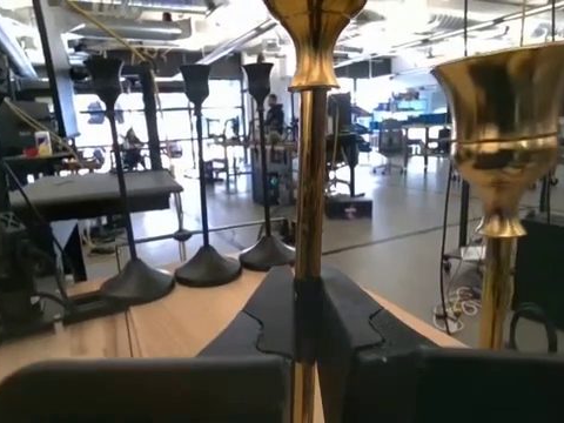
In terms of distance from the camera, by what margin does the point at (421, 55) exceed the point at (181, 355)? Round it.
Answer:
5.0 meters
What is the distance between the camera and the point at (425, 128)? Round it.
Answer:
5.5 meters
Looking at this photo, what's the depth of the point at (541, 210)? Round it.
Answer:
2.3 meters
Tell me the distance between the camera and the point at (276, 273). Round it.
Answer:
0.1 meters
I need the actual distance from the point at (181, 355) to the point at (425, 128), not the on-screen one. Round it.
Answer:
5.8 meters
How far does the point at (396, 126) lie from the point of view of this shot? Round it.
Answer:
5.4 meters
